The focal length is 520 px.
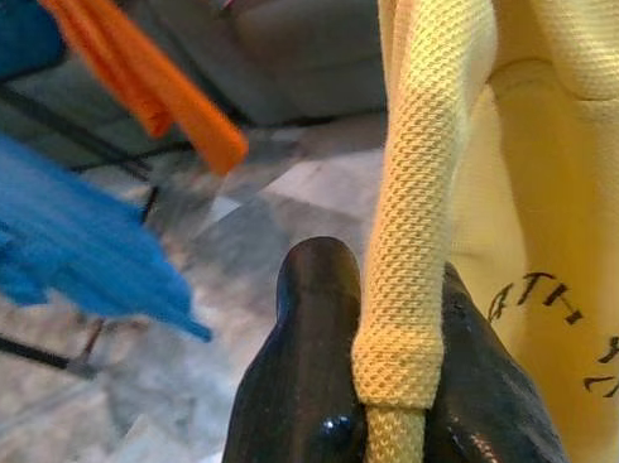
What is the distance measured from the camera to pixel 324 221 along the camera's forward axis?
1156 millimetres

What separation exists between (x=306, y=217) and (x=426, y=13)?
3.687 ft

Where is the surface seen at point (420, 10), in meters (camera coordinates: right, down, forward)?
(0.014, -0.028, 0.063)

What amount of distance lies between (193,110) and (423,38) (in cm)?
92.4

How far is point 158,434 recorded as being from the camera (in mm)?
1030

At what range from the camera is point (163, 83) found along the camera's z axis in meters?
0.926

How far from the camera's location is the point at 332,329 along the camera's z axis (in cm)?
6.3

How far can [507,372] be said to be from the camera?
61 millimetres

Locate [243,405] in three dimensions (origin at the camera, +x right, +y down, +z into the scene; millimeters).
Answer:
(-8, 21, 60)

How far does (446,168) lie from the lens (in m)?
0.061

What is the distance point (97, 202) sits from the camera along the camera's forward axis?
920 millimetres

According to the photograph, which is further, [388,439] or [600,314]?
[600,314]

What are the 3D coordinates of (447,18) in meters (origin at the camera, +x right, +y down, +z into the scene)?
(0.017, -0.026, 0.062)

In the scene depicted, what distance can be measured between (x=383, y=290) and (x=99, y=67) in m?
1.015

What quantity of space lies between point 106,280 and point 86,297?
0.037m

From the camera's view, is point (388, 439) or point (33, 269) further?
point (33, 269)

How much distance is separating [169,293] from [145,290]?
61 mm

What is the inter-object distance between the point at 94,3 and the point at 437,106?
3.128ft

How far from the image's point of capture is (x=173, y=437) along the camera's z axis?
1013mm

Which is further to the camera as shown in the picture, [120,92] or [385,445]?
[120,92]

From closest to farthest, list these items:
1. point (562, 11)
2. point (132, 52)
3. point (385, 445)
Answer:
1. point (385, 445)
2. point (562, 11)
3. point (132, 52)

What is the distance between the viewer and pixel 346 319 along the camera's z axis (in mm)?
66

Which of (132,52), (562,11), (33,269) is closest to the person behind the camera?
(562,11)
